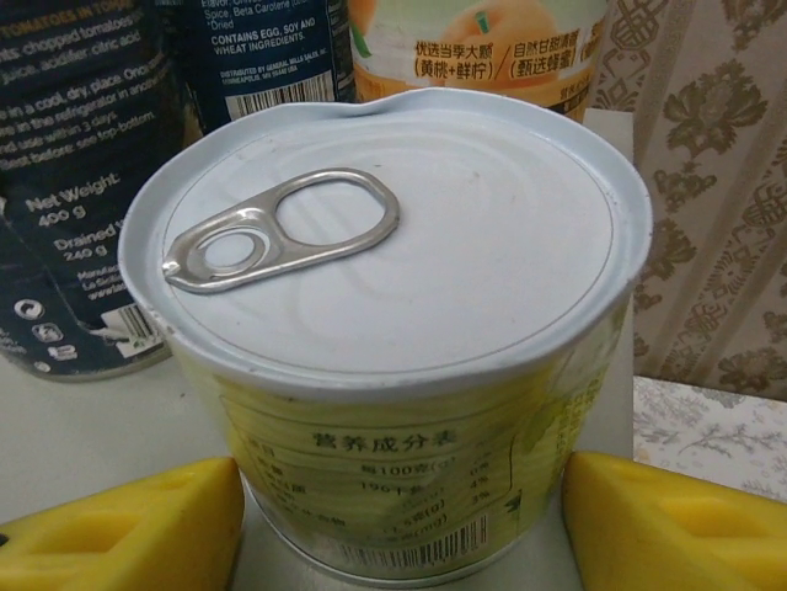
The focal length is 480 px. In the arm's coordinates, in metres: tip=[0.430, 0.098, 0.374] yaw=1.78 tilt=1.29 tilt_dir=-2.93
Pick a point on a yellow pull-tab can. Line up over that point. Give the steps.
Yellow pull-tab can: pixel (394, 270)
Where the gripper would land: (403, 478)
Offset right in the picture ≈ 0.000 m
Offset up in the picture ≈ 0.003 m
Picture right, in the arm's axes = (cos(yaw), sin(yaw)) = (cos(1.78), sin(1.78)) = (-0.208, 0.978)
Picture up, in the arm's axes = (-sin(yaw), cos(yaw)) = (-0.978, -0.208)
Move = offset right × picture right + offset up × picture up = 0.000 × (-0.208, 0.978) + 0.003 × (-0.978, -0.208) = (-0.003, -0.001) m
Target = tip + move = (0.430, 0.098) + (-0.003, -0.001) = (0.427, 0.097) m
Distance to move = √((-0.003)² + (-0.001)²) = 0.003 m
Lined up already (within 0.02 m)? 0.003 < 0.02, so yes
